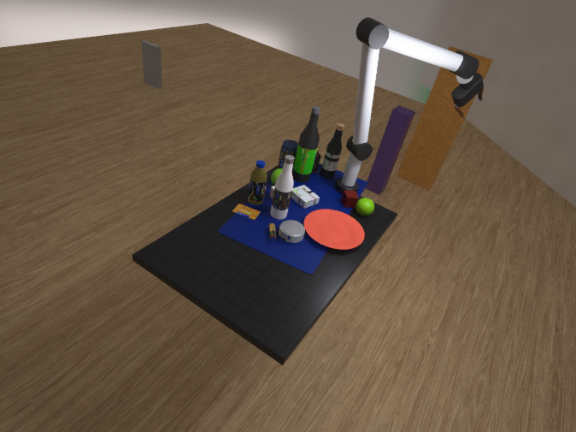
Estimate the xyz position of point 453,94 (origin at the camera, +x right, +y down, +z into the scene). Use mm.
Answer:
(618, -453, 1448)

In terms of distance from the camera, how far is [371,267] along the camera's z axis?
8.362 ft

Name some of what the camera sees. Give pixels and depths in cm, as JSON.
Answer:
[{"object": "card", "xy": [246, 211], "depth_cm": 135.1}, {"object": "can", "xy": [291, 231], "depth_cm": 125.4}, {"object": "bottle", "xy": [307, 149], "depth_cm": 147.5}]

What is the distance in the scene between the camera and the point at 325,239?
1296 millimetres

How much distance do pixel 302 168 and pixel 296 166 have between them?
0.031m

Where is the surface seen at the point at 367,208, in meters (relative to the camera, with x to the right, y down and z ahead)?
(0.292, -0.028, 1.418)

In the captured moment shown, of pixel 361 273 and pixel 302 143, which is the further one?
pixel 361 273

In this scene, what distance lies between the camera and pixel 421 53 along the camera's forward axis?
1.245 m

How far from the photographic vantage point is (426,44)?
1243 mm

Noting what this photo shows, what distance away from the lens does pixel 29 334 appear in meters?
1.777

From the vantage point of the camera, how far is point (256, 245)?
1.222 meters

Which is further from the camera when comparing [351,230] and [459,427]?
[459,427]

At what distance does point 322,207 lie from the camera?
1.453m

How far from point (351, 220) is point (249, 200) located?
37.5 centimetres

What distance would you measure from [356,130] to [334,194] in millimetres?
272

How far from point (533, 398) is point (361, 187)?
1.482 metres

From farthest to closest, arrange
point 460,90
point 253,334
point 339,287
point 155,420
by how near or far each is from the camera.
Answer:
point 155,420, point 460,90, point 339,287, point 253,334

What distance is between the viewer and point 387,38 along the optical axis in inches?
46.40
